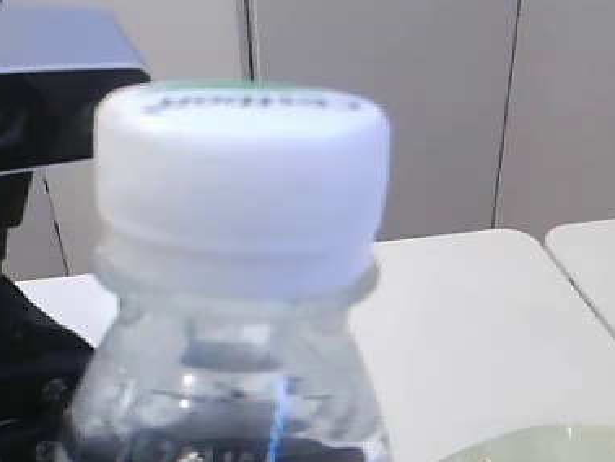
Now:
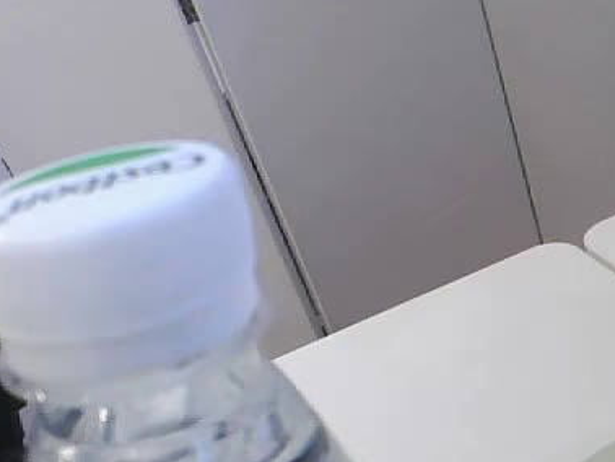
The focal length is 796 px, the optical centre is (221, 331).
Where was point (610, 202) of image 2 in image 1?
[566, 212]
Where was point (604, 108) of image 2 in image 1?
[594, 119]
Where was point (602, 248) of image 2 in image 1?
[560, 249]
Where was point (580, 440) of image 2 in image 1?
[488, 420]
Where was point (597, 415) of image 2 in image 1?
[511, 402]
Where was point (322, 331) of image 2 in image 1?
hidden
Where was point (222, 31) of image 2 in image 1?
out of view
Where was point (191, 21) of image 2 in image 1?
out of view
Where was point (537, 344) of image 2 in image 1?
[475, 321]
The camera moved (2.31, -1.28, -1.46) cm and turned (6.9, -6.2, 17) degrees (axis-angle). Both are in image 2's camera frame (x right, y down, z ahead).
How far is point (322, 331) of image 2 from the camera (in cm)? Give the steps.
Match in image 1: hidden, so can't triangulate
Estimated depth ≈ 147.0 cm
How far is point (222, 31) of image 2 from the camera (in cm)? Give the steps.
Match in image 1: out of view, so can't triangulate
Estimated depth ≈ 122.0 cm
